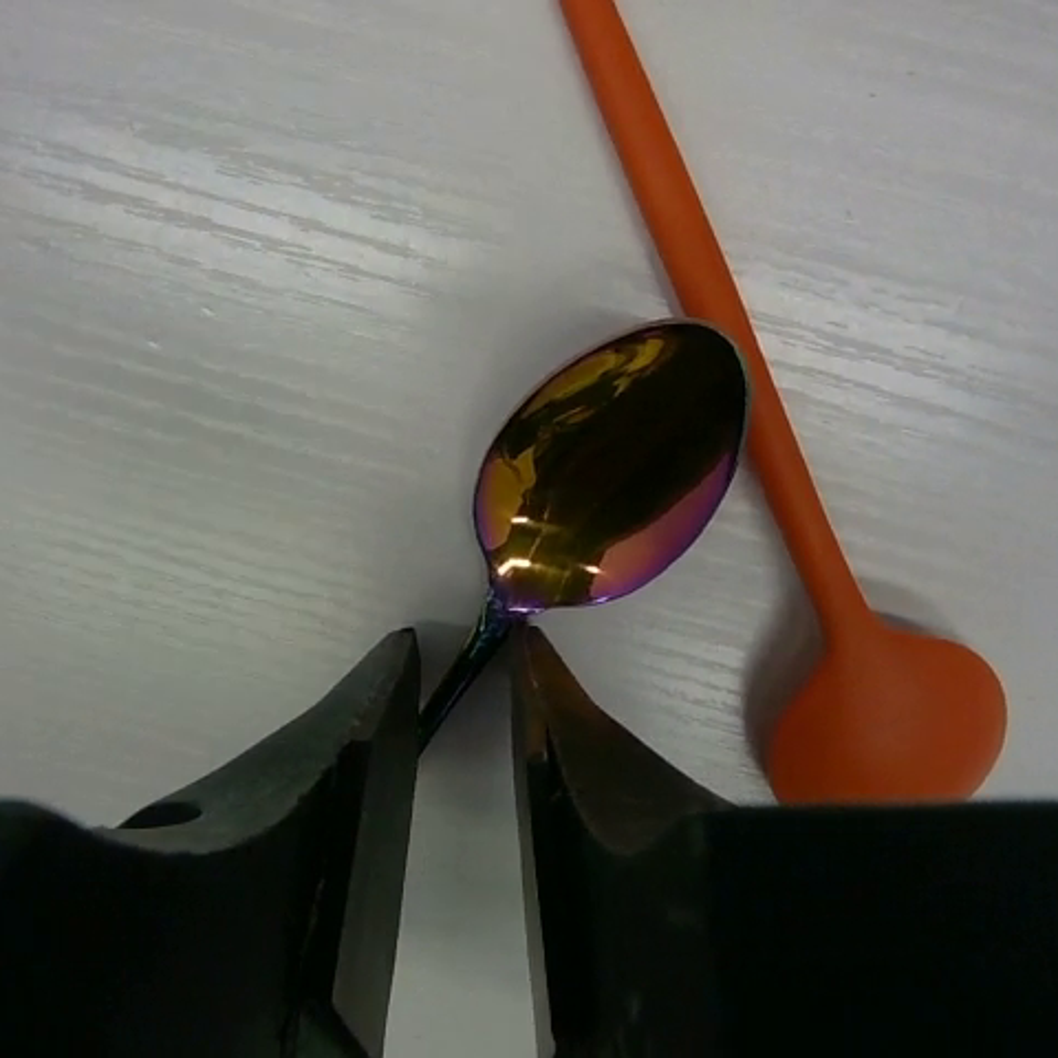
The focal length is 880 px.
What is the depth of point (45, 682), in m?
0.15
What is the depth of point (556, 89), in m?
0.12
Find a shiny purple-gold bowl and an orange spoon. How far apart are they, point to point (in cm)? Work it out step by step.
Shiny purple-gold bowl: pixel (611, 461), depth ≈ 12.0 cm
Orange spoon: pixel (882, 715), depth ≈ 13.7 cm
Difference across the image ≈ 6.0 cm
Depth difference = 13.7 − 12.0 = 1.7 cm
Distance = √(difference across the image² + depth difference²) = √(6.0² + 1.7²) = 6.2 cm
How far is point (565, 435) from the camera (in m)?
0.12
